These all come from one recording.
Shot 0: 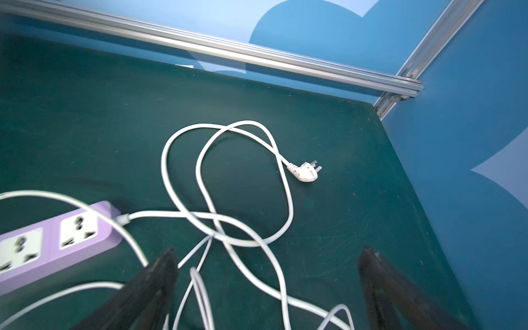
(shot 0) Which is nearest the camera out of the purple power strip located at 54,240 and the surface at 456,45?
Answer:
purple power strip located at 54,240
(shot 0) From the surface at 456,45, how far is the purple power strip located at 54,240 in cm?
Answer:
69
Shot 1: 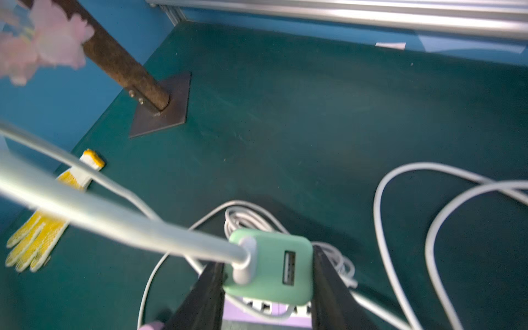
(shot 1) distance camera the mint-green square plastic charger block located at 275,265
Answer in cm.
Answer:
8
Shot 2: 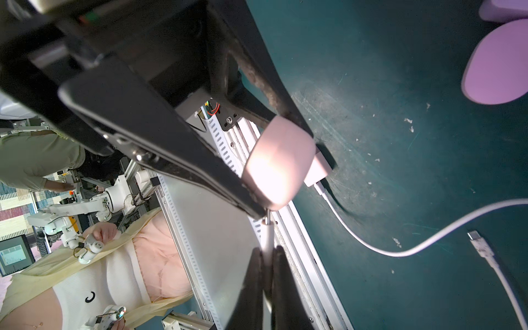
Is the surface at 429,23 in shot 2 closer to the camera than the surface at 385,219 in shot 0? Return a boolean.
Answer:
True
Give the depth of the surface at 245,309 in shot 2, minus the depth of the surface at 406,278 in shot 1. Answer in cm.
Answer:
-14
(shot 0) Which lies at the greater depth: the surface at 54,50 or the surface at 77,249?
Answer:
surface at 54,50
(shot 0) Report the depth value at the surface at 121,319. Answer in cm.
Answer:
6
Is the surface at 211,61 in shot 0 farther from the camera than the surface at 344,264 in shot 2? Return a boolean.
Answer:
True
